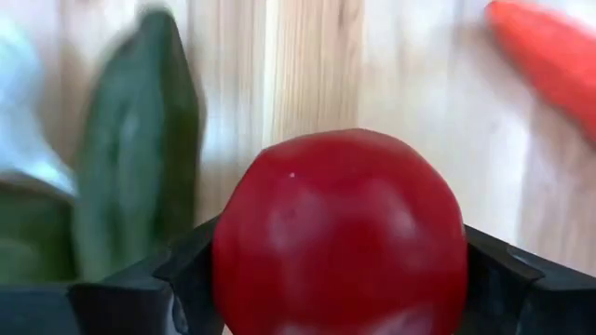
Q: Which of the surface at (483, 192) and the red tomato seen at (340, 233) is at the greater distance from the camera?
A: the surface at (483, 192)
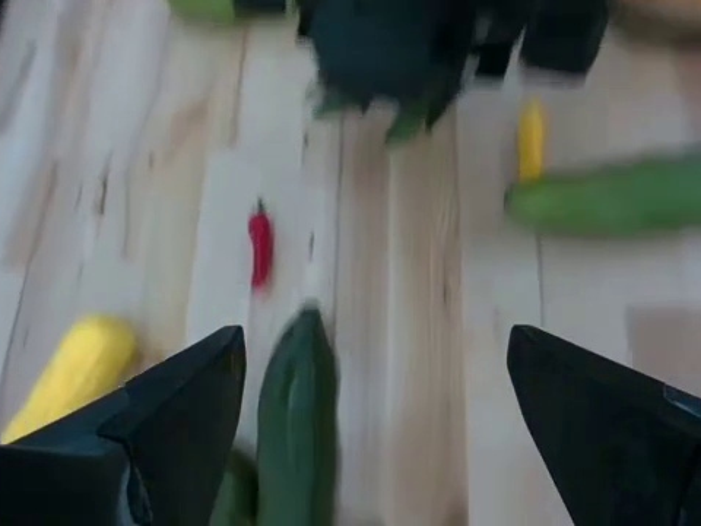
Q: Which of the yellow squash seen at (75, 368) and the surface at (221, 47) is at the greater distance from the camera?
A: the surface at (221, 47)
